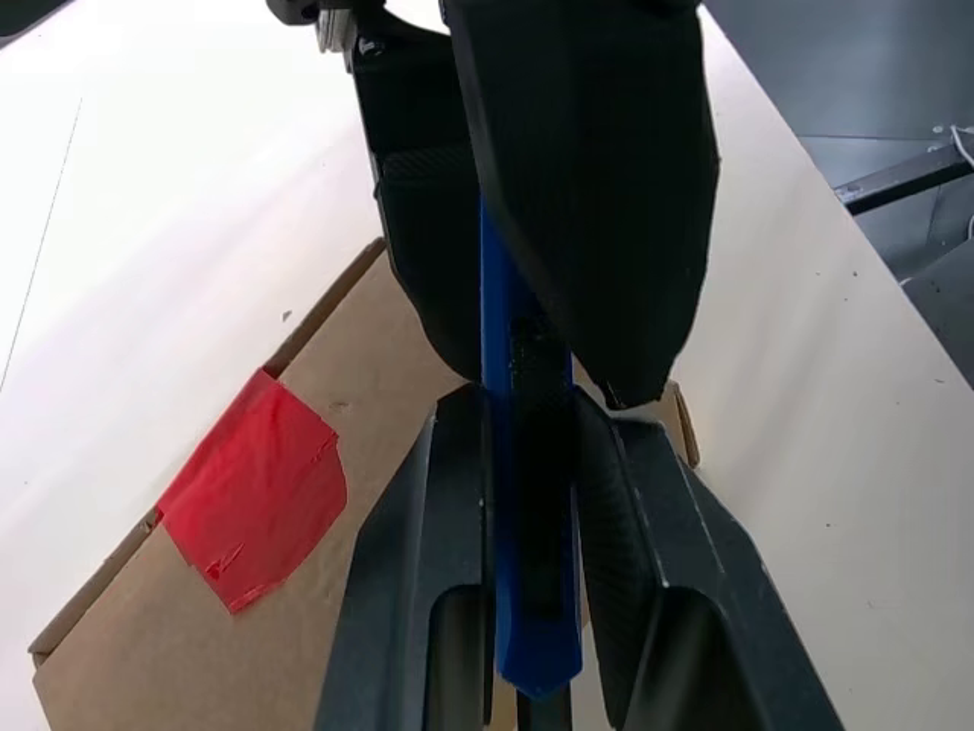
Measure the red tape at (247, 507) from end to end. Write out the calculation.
Actual size ~ 4.4 cm
Endpoints: (200, 568), (319, 416)
Size in pixels = sqrt((319 - 200)**2 + (568 - 416)**2) = 193 px
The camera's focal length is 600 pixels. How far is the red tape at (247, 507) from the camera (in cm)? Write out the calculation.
Depth = focal length * actual size / size in pixels = 600 * 4.4 / 193 = 13.7 cm
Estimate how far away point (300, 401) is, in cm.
14.2
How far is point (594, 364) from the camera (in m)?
0.084
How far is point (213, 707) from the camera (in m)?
0.124
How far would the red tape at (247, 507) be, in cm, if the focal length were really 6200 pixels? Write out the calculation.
Depth = focal length * actual size / size in pixels = 6200 * 4.4 / 193 = 141.3 cm
